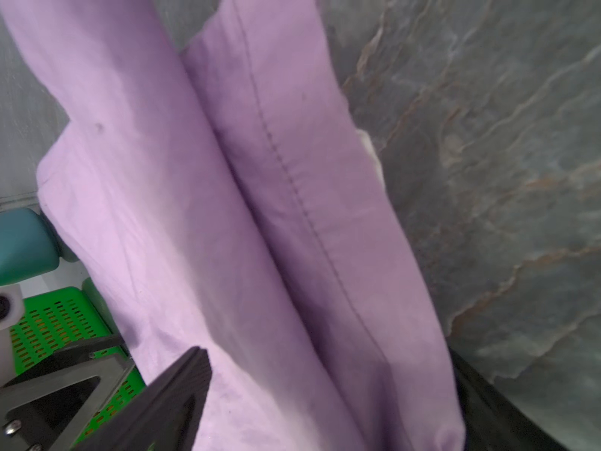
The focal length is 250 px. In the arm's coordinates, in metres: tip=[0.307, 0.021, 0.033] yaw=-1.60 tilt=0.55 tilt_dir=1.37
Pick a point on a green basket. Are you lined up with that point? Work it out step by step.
Green basket: at (61, 318)
Spot straight below the gripper: (345, 322)
Offset right in the image ≈ -0.410 m
Offset up in the image ≈ -0.164 m
Image right, in the arm's axes = (cos(yaw), sin(yaw)) = (cos(-1.60), sin(-1.60)) = (-0.029, -1.000)
Image up, in the arm's axes = (-sin(yaw), cos(yaw)) = (1.000, -0.029)
Move = offset right × image right + offset up × image up = -0.410 × (-0.029, -1.000) + (-0.164) × (1.000, -0.029) = (-0.152, 0.415) m
Goal = tip + move = (0.307, 0.021) + (-0.152, 0.415) = (0.155, 0.436) m
Distance to move = √((-0.152)² + 0.415²) = 0.442 m
Lined up (within 0.02 m)? 0.442 ≥ 0.02, so no
